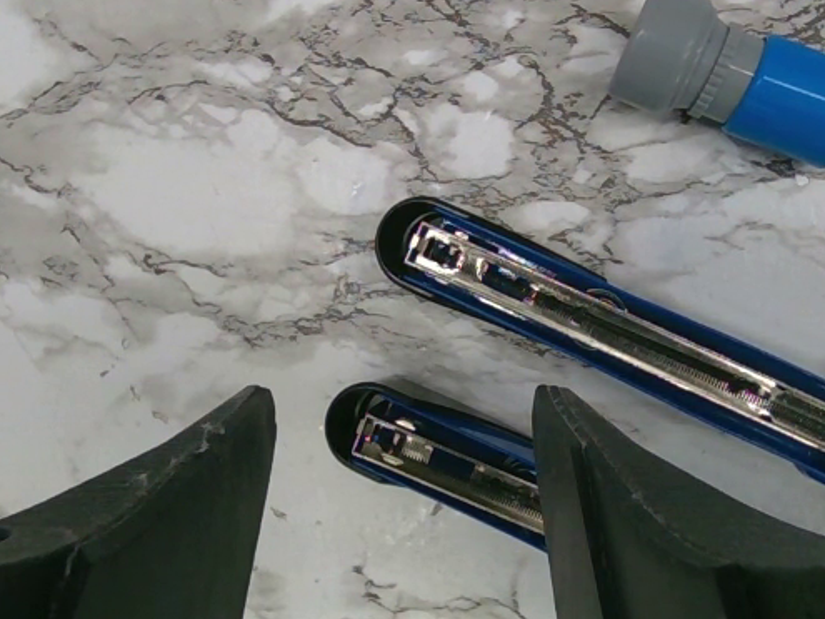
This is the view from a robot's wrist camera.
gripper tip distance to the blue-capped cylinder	5.0 inches
